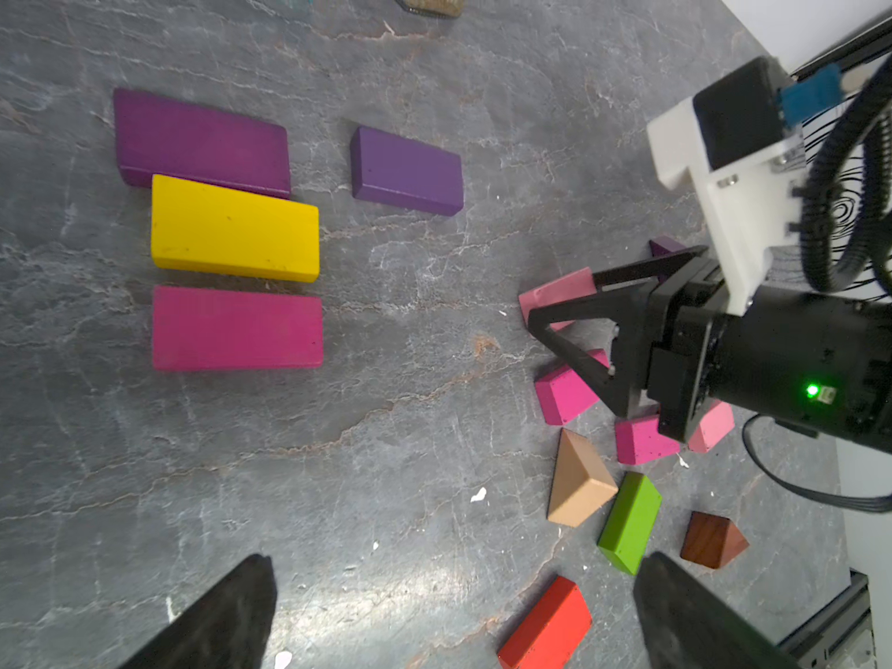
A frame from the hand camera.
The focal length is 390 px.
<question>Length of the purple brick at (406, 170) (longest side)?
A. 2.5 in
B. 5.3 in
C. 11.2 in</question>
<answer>A.</answer>
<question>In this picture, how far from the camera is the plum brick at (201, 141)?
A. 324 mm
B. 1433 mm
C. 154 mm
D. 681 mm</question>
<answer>C.</answer>
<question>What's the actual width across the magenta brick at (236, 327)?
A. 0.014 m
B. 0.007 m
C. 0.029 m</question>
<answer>C.</answer>
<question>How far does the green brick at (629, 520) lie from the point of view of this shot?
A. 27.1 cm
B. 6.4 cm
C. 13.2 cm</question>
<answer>A.</answer>
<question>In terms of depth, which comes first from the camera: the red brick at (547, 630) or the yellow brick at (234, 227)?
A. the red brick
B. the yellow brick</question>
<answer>B.</answer>
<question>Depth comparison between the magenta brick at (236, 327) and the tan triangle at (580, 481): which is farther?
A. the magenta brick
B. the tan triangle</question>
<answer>B.</answer>
